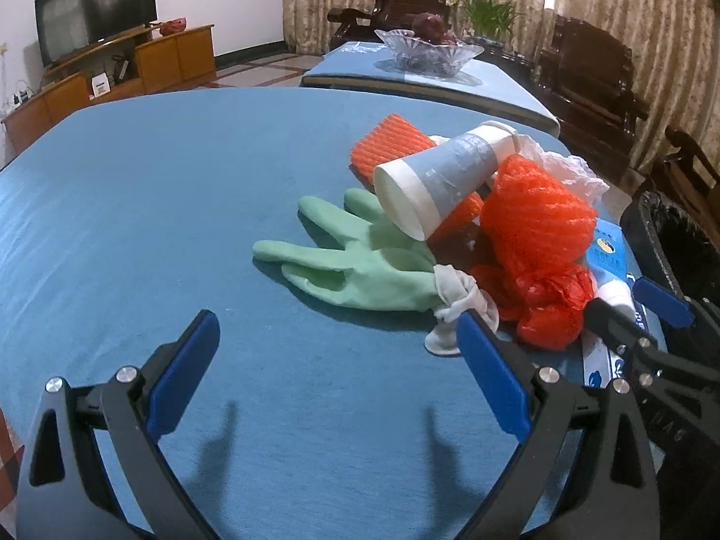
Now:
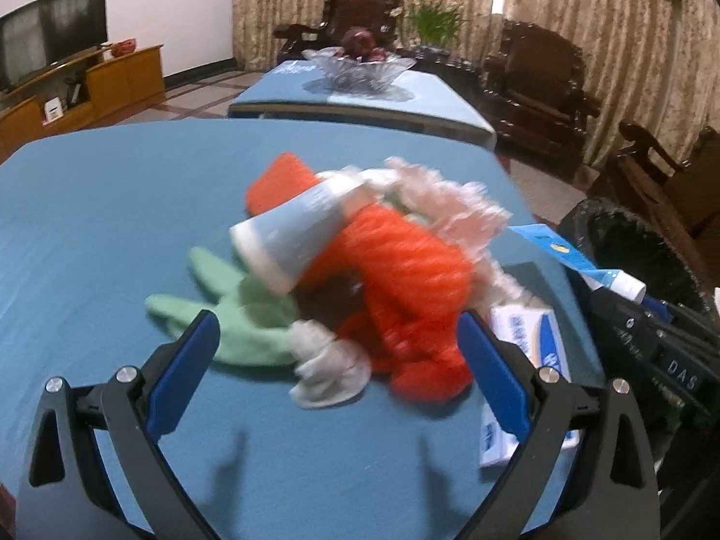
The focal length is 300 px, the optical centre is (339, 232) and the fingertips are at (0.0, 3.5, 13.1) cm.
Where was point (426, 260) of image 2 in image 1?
[567, 204]
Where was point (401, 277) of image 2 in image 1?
[545, 219]
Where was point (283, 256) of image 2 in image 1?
[438, 194]
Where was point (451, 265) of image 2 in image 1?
[585, 210]
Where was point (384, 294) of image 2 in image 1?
[523, 239]
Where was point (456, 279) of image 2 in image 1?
[588, 224]
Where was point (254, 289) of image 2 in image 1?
[386, 234]
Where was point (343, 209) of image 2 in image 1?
[495, 155]
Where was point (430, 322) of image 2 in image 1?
[558, 269]
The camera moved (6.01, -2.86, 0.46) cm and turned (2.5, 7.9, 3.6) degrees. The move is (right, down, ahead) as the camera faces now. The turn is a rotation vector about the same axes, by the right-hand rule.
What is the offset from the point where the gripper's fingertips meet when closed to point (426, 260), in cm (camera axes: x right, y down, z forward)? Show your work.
Same point in image 1: (567, 204)
Lens distortion: too large to triangulate
Depth: about 13.5 cm
Right of the camera: about 4.1 cm
Down from the camera: about 1.3 cm
Offset = (right, down, depth) - fingertips = (4.1, 1.3, 13.5) - (0.0, 3.5, 13.1) = (4.1, -2.2, 0.4) cm
If I closed now, would that point be between the fingertips? no
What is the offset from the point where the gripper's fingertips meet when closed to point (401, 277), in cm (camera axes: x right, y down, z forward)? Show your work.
Same point in image 1: (545, 219)
Lens distortion: too large to triangulate
Depth: about 14.1 cm
Right of the camera = (x - centre x) * depth / focal length = (401 - 339) * 14.1 / 300 = 2.9 cm
Down from the camera = (y - centre y) * depth / focal length = (277 - 232) * 14.1 / 300 = 2.1 cm
Offset = (right, down, depth) - fingertips = (2.9, 2.1, 14.1) - (0.0, 3.5, 13.1) = (2.9, -1.4, 1.0) cm
If I closed now, would that point be between the fingertips? maybe
